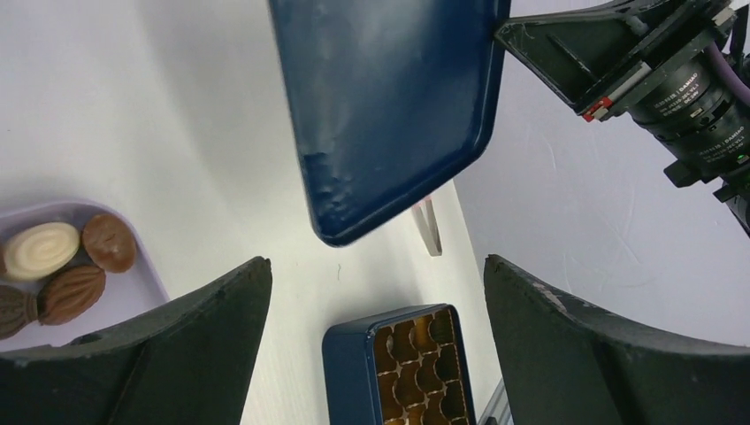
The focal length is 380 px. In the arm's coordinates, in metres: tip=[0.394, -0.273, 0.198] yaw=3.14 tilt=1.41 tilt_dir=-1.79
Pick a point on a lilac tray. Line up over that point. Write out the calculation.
Lilac tray: at (133, 294)
Going straight down, the gripper lands at: (158, 312)
Gap right in the picture ≈ -0.018 m
Gap up in the picture ≈ 0.008 m
Picture right, in the arm's axes = (cos(yaw), sin(yaw)) = (cos(3.14), sin(3.14)) = (-1.000, 0.002)
Picture up, in the arm's axes = (-sin(yaw), cos(yaw)) = (-0.002, -1.000)
Move = gap right · picture right + gap up · picture up = -0.018 · (-1.000, 0.002) + 0.008 · (-0.002, -1.000) = (0.018, -0.008) m
Goal = tip + move = (0.394, -0.273) + (0.018, -0.008) = (0.412, -0.281) m
Length of the move = √(0.018² + (-0.008)²) = 0.01970 m
Lined up before the move (within 0.02 m)? 0.01970 < 0.02, so yes
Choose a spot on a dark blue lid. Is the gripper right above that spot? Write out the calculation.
Dark blue lid: at (392, 62)
Going straight down, the gripper lands at: (158, 312)
Gap right in the picture ≈ 0.025 m
Gap up in the picture ≈ 0.126 m
Picture right, in the arm's axes = (cos(yaw), sin(yaw)) = (cos(3.14), sin(3.14)) = (-1.000, 0.002)
Picture up, in the arm's axes = (-sin(yaw), cos(yaw)) = (-0.002, -1.000)
Move = gap right · picture right + gap up · picture up = 0.025 · (-1.000, 0.002) + 0.126 · (-0.002, -1.000) = (-0.025, -0.126) m
Goal = tip + move = (0.394, -0.273) + (-0.025, -0.126) = (0.369, -0.399) m
Length of the move = √((-0.025)² + (-0.126)²) = 0.128 m
Lined up (within 0.02 m)? 0.128 ≥ 0.02, so no
